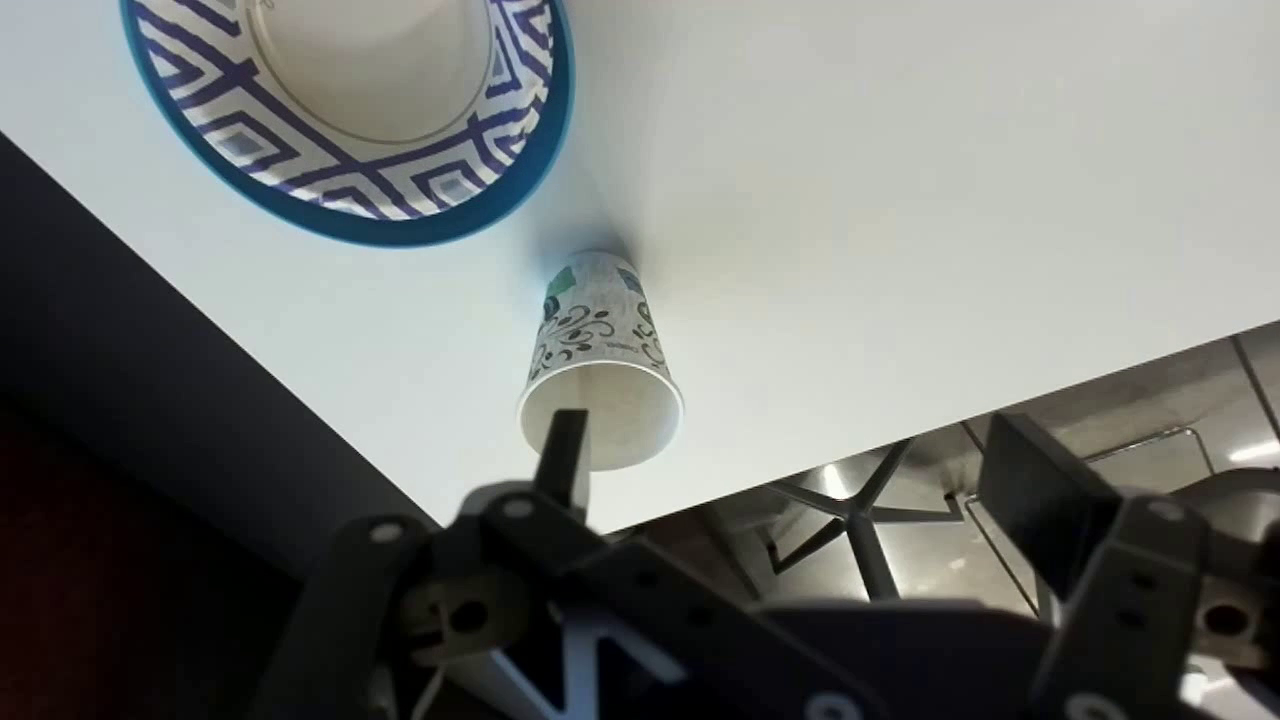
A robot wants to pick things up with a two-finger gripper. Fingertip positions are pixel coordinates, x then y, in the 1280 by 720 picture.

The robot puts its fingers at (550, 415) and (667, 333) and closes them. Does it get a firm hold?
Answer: Yes

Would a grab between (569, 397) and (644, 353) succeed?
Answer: No

